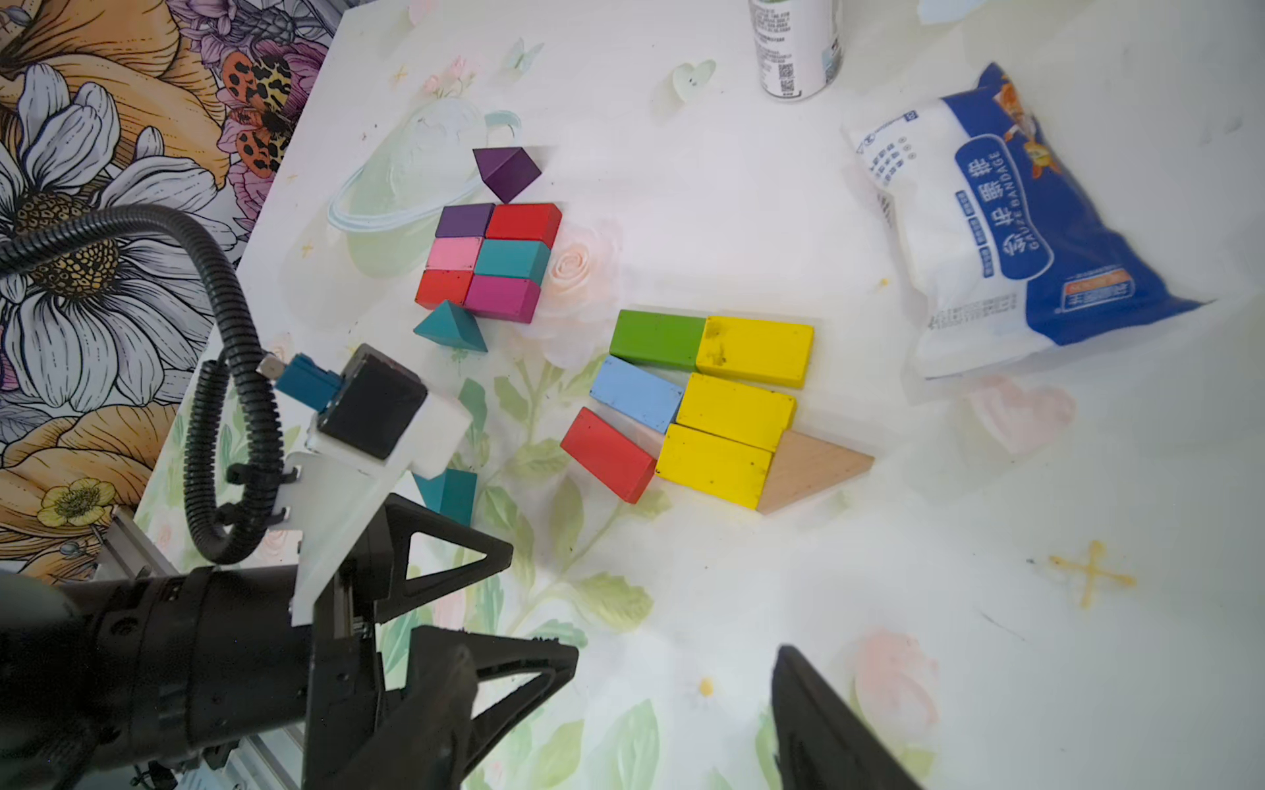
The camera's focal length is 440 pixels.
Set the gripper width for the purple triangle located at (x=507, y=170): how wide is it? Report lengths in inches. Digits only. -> 1.6
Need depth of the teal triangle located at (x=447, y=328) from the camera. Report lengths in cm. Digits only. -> 34.4
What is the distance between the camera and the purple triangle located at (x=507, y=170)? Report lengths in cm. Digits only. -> 36.3
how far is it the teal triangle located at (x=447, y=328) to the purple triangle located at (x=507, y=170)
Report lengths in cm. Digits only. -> 13.3
